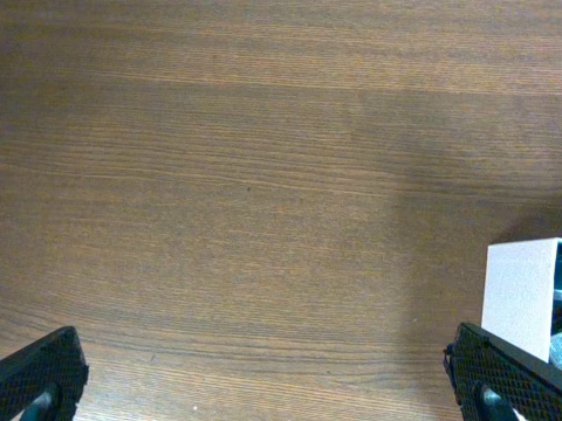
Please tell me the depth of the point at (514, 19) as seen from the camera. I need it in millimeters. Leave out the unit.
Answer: 374
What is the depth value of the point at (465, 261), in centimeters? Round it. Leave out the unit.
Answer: 34
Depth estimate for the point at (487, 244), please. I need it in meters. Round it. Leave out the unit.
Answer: 0.34
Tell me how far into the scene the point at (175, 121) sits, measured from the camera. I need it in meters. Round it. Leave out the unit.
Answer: 0.38
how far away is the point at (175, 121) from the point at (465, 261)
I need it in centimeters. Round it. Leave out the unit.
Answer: 31
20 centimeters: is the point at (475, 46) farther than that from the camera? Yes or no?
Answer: yes
